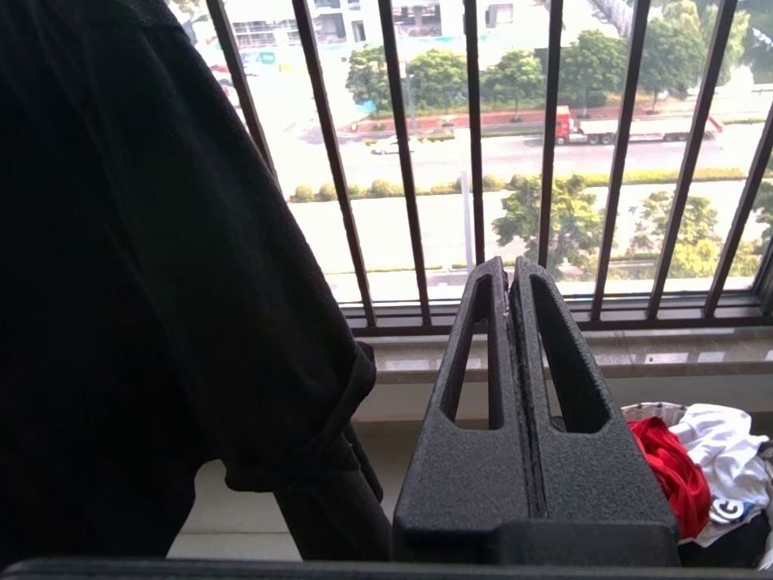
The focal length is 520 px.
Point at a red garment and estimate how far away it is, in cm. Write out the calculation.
Pixel: (680, 476)
Opposite edges: (651, 417), (702, 528)
Apparent size = sqrt((702 - 651)^2 + (528 - 417)^2) = 122 px
True size ≈ 19.4 cm
Depth = focal length * true size / apparent size = 520 * 19.4 / 122 = 82.7 cm
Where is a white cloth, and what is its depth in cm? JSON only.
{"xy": [713, 429], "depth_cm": 90.9}
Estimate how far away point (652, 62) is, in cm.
81.4
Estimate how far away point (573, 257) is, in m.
1.09
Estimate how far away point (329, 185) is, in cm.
97.6
